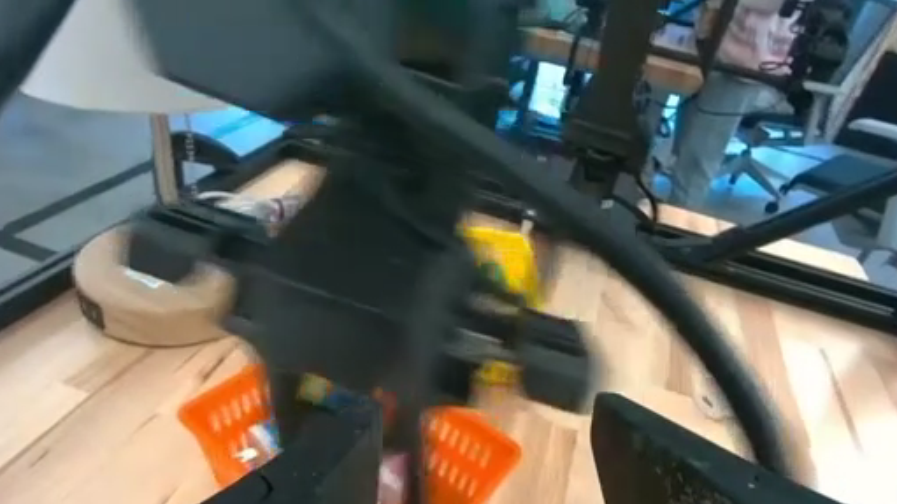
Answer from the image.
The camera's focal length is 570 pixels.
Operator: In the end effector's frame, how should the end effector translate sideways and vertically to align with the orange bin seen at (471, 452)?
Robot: It's 0.2 in right and 5.1 in down in the gripper's frame.
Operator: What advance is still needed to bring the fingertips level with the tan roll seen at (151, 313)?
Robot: 10.8 in along the approach axis.
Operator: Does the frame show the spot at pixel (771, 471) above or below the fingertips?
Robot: The spot at pixel (771, 471) appears below the fingertips in the frame.
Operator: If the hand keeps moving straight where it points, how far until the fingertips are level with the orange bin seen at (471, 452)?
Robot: About 7.4 in.
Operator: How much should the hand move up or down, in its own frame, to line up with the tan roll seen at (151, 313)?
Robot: The TCP, moving up or down in the gripper frame to center on the tan roll seen at (151, 313), needs to go 3.0 in down.
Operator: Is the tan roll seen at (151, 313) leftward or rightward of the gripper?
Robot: Left.
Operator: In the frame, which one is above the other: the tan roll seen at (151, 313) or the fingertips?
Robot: The tan roll seen at (151, 313) appears above the fingertips in the frame.
